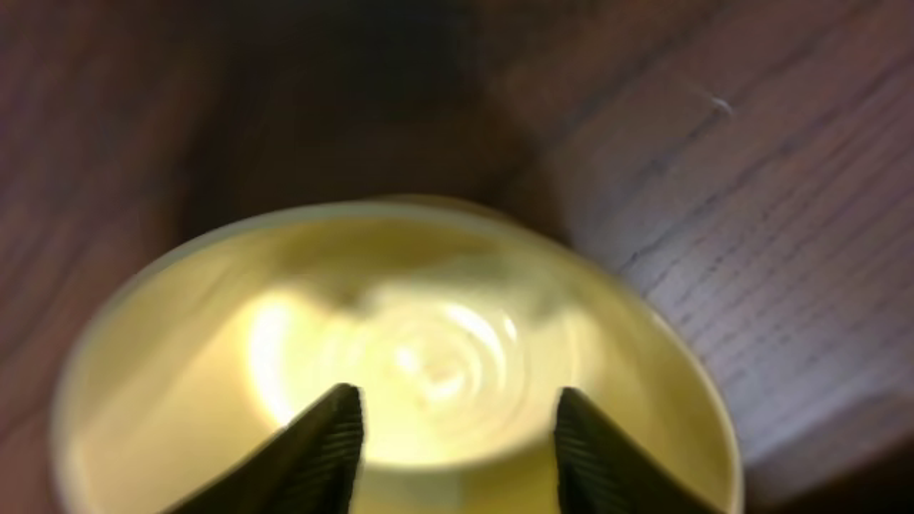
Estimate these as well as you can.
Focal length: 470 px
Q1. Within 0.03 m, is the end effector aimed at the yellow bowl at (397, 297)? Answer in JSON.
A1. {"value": true}

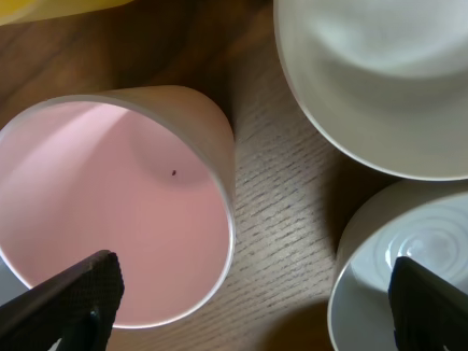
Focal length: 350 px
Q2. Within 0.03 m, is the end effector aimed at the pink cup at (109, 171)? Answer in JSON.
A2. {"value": false}

